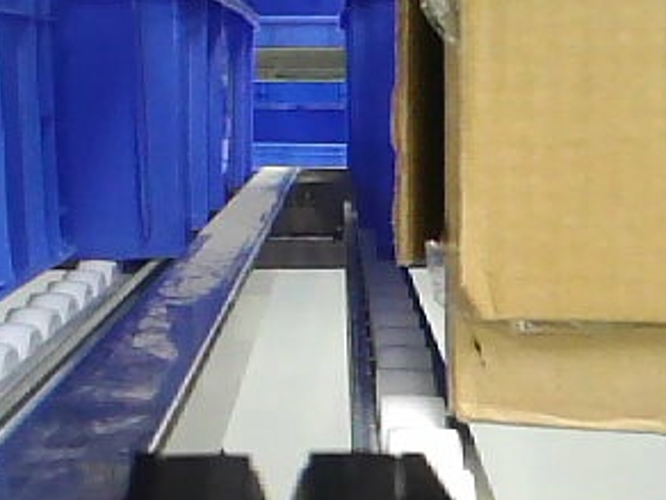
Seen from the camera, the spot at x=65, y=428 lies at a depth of 37.1 cm.
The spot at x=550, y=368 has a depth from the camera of 35.8 cm.
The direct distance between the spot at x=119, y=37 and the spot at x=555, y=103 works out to 36.1 cm.
